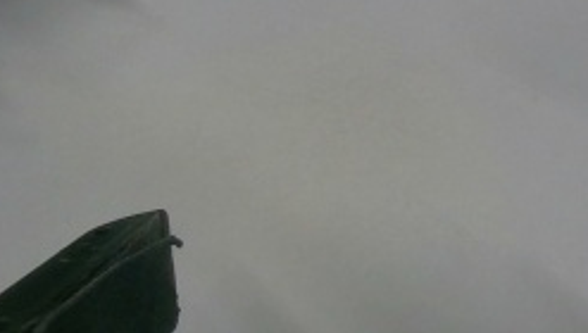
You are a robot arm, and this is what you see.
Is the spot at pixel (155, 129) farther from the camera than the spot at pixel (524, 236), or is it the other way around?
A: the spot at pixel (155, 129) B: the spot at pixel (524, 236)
A: the spot at pixel (155, 129)
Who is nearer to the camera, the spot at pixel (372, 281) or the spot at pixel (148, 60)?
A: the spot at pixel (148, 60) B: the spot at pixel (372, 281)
B: the spot at pixel (372, 281)
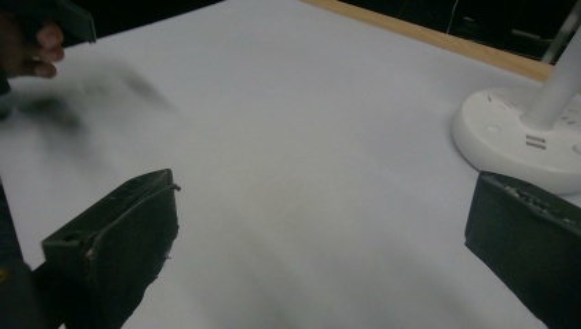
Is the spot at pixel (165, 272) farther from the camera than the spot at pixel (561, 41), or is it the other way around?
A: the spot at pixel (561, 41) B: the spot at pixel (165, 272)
A: the spot at pixel (561, 41)
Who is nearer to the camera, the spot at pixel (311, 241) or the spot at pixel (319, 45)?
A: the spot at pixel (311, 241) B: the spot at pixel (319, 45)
A: the spot at pixel (311, 241)
